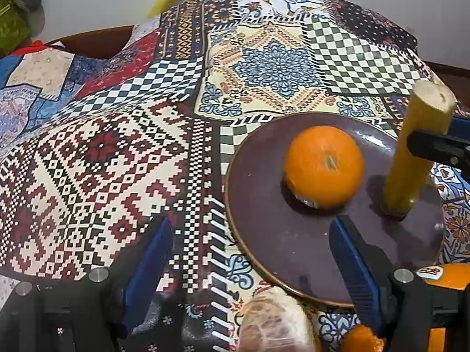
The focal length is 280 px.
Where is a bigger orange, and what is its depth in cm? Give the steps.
Position in the image: (323, 161)
Opposite edges: (286, 155), (361, 179)
Size in pixels = √((361 - 286)² + (179 - 155)²) = 79 px
Physical size ≈ 6.0 cm
Depth = focal length · physical size / size in pixels = 280 · 6.0 / 79 = 21.3 cm
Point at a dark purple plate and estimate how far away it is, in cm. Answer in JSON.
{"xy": [283, 237], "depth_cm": 19.3}
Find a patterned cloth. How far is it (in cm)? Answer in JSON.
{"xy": [149, 136], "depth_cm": 24.7}
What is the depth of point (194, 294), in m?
0.158
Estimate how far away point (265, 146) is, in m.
0.249
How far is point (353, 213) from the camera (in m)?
0.217
